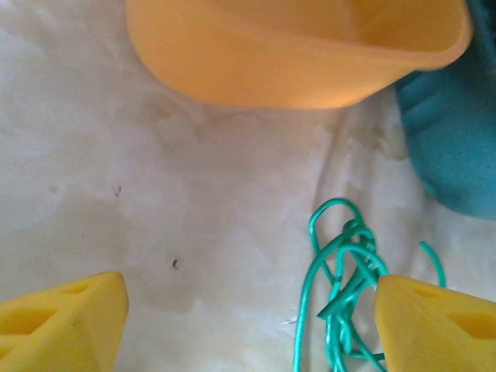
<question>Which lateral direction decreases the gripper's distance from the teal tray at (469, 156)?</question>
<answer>right</answer>
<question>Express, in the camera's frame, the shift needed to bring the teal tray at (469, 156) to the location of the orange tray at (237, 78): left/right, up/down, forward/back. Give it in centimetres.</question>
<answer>left: 11.0, up: 2.9 and back: 2.8</answer>
